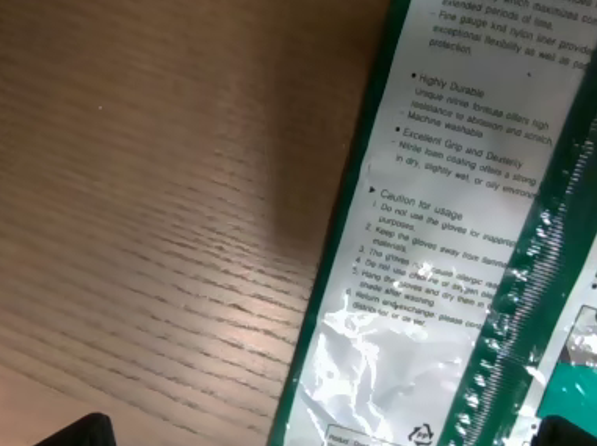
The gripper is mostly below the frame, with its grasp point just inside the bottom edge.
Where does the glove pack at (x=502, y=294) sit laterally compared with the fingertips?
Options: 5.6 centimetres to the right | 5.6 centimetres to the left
5.6 centimetres to the right
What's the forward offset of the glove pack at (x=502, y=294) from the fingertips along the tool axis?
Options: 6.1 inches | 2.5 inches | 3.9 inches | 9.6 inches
2.5 inches
